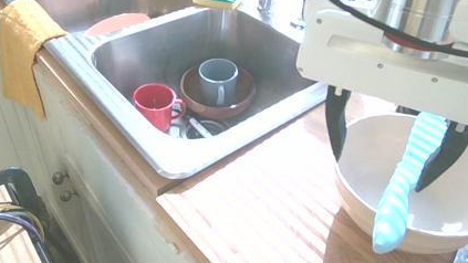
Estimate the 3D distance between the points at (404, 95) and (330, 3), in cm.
10.4
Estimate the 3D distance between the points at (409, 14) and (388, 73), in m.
0.07
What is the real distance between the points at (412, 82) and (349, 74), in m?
0.05
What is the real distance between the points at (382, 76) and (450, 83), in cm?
5.3
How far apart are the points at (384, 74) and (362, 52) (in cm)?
2.7
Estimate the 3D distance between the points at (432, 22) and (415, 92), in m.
0.08
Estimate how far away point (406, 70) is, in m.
0.37
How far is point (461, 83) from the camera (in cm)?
34.9
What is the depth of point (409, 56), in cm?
36.4
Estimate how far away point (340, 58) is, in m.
0.40
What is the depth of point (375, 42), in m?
0.38
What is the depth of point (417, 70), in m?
0.36
